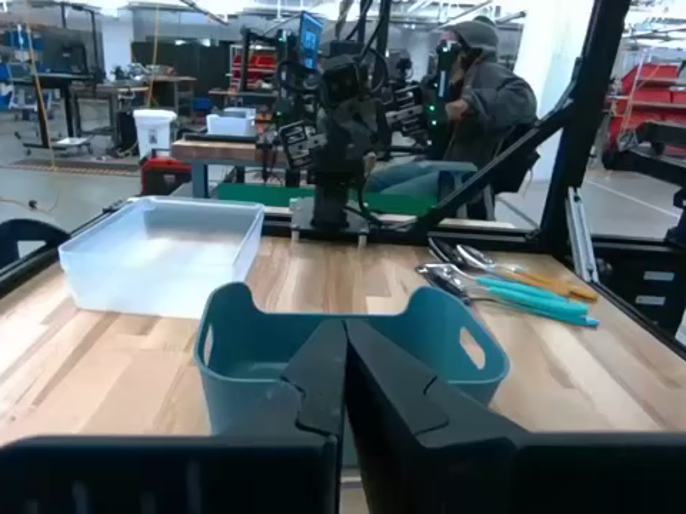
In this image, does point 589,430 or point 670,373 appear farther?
point 670,373

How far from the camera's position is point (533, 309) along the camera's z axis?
57.8 centimetres

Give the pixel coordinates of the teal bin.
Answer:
(408,337)

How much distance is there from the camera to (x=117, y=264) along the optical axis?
0.46 metres

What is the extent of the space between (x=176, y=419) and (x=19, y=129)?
19.796 ft

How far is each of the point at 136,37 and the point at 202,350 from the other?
537.8 centimetres

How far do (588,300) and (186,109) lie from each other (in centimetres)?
481.7

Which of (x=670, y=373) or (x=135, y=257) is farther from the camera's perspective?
(x=135, y=257)

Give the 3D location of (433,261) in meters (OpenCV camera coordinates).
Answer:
(0.134, 0.008, 0.708)

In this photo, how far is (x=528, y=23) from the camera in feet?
15.28

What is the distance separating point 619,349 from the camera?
1.656 feet

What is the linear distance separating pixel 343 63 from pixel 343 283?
0.899 ft

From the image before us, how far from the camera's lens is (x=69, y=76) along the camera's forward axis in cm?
449.8

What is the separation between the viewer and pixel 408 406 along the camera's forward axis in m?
0.07

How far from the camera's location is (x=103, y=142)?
4968 mm

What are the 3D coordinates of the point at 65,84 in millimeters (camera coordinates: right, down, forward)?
(-2892, -1795, 4562)

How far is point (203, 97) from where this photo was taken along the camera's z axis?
4.74 meters

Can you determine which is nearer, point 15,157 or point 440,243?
point 440,243
